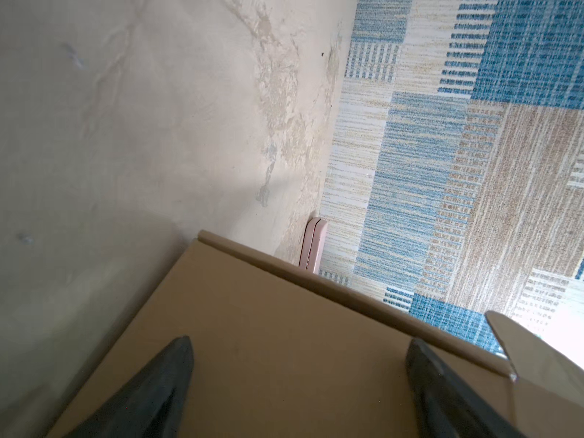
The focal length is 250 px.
pixel [65, 400] distance from lens (centimetres): 10
pixel [513, 61] to pixel [381, 256] dist (centimetres): 42
camera-to-pixel [513, 61] distance (centimetres): 42
depth reading for pixel [381, 256] (centimetres): 57
